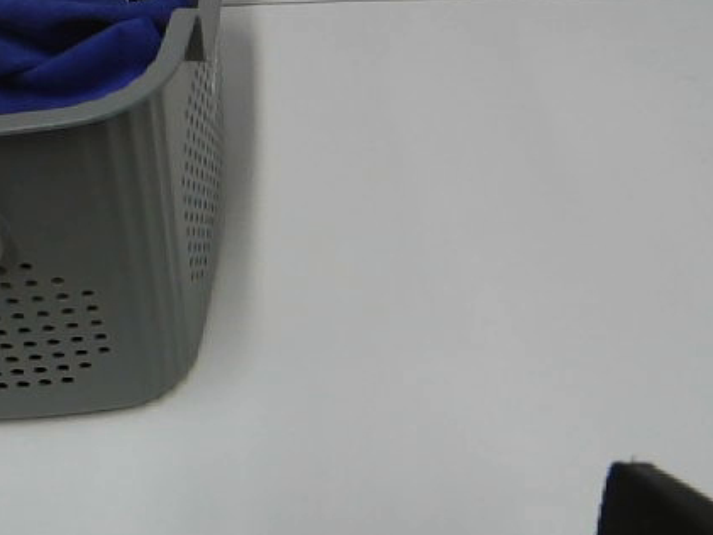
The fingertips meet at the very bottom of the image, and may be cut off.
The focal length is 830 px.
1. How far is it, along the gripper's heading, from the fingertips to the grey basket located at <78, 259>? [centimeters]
22.0
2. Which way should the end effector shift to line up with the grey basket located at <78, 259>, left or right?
left
